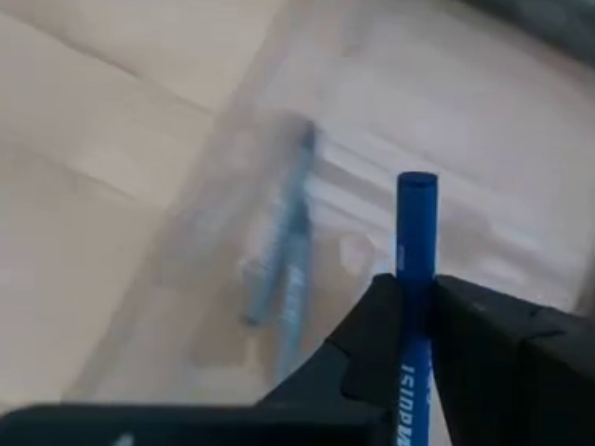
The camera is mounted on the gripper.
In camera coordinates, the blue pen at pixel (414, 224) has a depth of 0.09 m.
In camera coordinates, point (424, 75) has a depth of 0.23 m.
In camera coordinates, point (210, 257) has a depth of 0.22 m.
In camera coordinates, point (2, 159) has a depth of 0.23 m.
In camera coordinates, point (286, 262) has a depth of 0.22 m.
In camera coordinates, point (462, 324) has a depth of 0.08 m.
